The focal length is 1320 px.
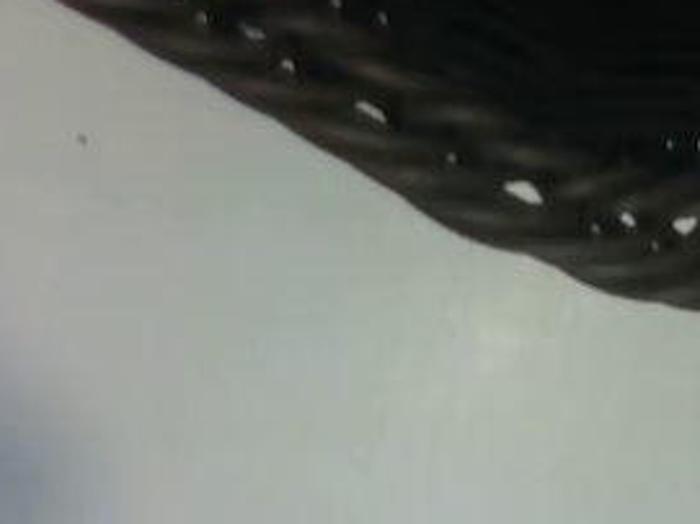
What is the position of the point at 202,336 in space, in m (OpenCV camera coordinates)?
(-0.020, 0.010, 0.188)

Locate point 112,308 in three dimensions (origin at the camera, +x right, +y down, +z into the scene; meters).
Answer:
(-0.032, 0.006, 0.190)

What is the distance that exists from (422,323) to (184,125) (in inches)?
1.63

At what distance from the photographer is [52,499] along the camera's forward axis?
0.651ft

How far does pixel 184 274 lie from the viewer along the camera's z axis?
0.186 m

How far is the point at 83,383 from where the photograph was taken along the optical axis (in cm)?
19.3

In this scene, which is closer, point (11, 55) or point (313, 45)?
point (313, 45)

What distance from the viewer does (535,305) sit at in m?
0.176

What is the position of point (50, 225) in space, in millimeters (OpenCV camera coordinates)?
(-41, -5, 189)

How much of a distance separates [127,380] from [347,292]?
0.113 ft

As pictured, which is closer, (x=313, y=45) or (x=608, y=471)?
(x=313, y=45)

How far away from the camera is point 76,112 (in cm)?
18.5

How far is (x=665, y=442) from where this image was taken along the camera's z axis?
176mm

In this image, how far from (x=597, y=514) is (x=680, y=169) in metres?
0.079

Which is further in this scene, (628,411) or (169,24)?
(628,411)

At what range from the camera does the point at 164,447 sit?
0.632 feet

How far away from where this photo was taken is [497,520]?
7.23 inches

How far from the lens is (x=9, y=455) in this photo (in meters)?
0.199

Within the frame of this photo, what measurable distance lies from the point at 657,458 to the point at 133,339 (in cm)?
7.4

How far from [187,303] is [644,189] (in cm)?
8.9

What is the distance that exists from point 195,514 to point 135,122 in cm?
5.6
